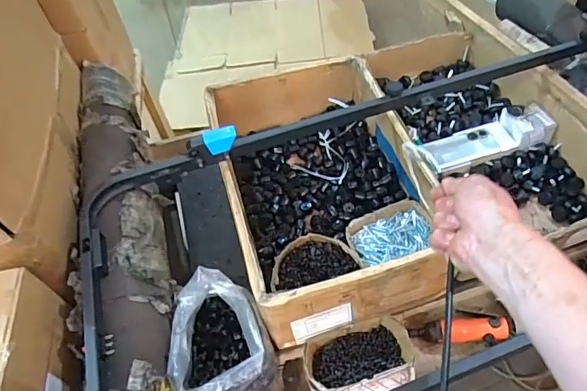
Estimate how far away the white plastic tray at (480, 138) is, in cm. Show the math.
Edges: (431, 160), (554, 121)
Real span ≈ 27.2 cm
Apparent span = √((554 - 431)² + (160 - 121)²) = 129 px
Focal length ≈ 460 px
Depth = focal length × real span / apparent span = 460 × 27.2 / 129 = 97.0 cm
